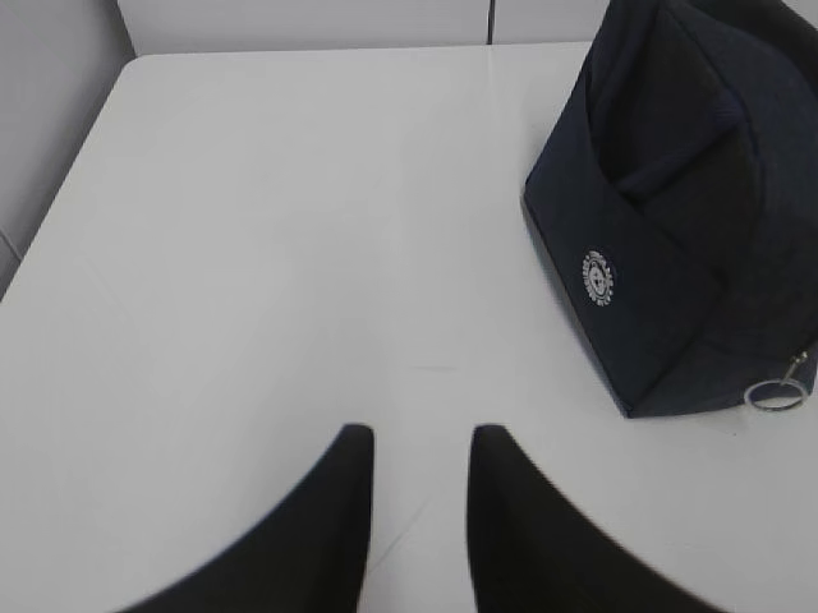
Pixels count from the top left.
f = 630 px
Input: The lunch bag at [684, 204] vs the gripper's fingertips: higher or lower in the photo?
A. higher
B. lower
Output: A. higher
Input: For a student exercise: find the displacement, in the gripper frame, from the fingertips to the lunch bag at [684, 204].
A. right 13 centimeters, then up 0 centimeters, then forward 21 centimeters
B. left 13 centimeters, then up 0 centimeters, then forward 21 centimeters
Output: A. right 13 centimeters, then up 0 centimeters, then forward 21 centimeters
